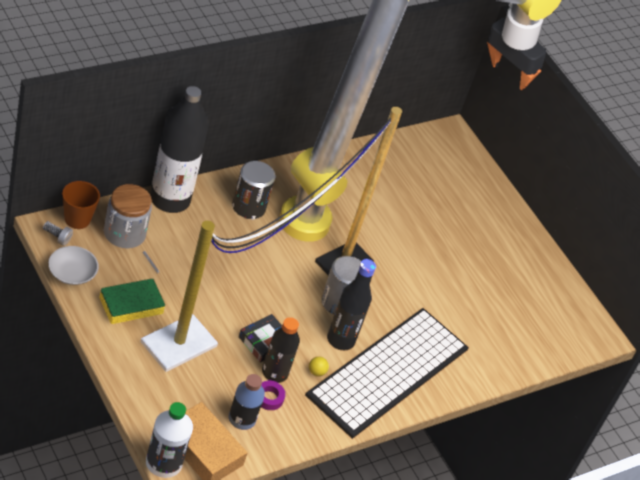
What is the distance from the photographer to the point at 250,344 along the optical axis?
3.19 meters

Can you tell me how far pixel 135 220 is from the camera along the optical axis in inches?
127.87

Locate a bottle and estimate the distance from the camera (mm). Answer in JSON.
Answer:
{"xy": [169, 441], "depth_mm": 2883}

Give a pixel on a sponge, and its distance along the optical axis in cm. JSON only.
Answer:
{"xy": [132, 301], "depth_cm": 318.7}

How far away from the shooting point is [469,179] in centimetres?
367.0

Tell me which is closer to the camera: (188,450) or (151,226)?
(188,450)

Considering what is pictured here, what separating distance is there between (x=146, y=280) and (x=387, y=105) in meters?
0.75

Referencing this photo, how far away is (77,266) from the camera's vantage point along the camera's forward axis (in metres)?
3.25

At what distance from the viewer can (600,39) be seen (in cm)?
558.1

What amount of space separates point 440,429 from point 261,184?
1141mm

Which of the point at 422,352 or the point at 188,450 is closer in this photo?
the point at 188,450

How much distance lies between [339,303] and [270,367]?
0.19 metres

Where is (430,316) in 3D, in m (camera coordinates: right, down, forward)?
(0.228, 0.158, 3.351)

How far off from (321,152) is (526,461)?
1063 mm

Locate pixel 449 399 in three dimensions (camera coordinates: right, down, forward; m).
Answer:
(0.258, 0.318, 3.234)

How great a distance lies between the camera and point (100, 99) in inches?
124.47

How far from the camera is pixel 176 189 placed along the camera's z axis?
3352 mm

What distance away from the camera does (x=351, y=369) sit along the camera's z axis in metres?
3.21

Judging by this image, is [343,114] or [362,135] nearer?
[343,114]
